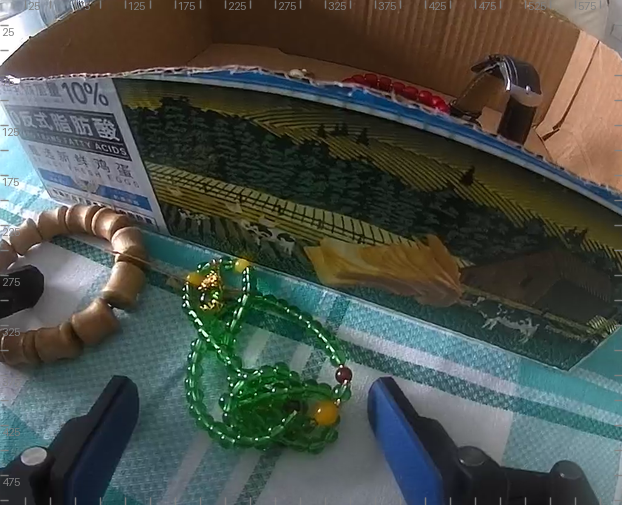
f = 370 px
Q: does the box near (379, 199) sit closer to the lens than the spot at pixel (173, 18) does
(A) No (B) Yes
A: B
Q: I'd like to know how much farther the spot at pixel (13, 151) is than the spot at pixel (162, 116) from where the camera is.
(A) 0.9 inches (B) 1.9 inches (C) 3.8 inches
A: C
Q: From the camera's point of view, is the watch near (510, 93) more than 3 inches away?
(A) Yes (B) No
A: A
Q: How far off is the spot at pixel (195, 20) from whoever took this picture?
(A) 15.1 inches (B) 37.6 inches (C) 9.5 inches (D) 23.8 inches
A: C
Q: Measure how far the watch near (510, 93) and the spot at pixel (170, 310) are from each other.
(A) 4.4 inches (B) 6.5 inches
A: B
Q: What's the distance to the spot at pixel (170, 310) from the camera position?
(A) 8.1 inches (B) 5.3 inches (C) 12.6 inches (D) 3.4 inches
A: B
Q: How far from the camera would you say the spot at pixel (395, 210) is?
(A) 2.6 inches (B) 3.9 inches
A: B
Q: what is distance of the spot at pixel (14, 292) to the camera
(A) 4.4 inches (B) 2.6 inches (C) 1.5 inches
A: A
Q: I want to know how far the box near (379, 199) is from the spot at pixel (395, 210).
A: 0.2 inches
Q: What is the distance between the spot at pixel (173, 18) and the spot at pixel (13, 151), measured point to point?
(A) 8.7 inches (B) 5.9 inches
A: B
